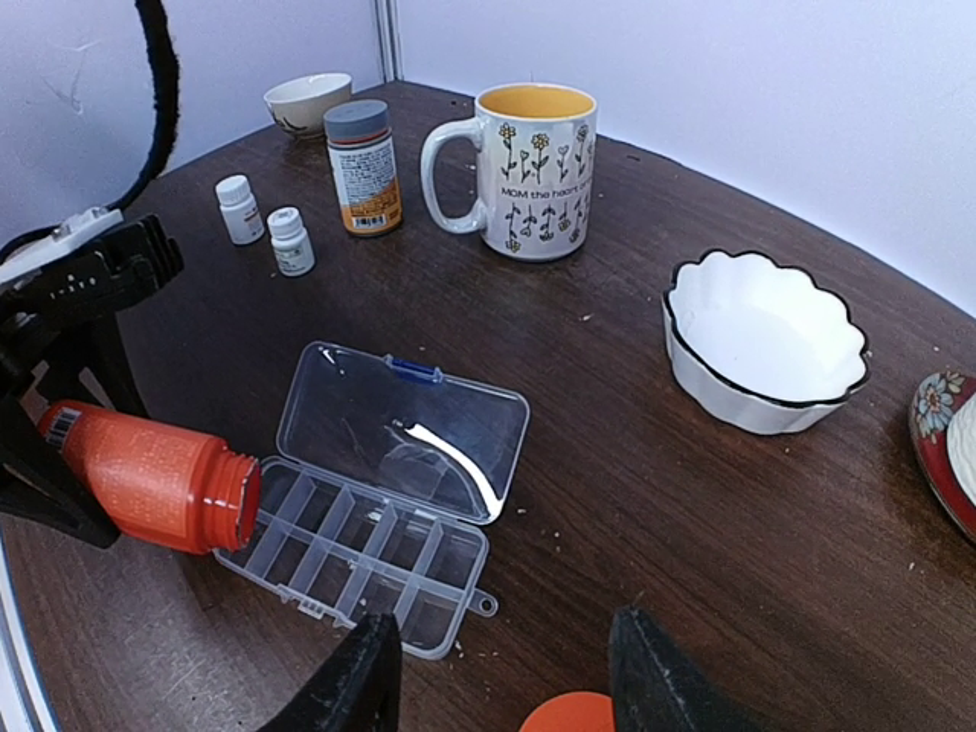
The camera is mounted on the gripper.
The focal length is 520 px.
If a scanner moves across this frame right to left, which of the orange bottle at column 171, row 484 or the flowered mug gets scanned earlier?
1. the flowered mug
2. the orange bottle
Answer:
1
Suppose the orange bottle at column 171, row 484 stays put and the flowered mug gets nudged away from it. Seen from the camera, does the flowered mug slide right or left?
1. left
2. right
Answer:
2
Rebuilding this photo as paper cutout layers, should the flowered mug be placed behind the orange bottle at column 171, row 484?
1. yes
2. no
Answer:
1
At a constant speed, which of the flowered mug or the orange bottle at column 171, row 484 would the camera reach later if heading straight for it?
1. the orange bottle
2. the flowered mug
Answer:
2
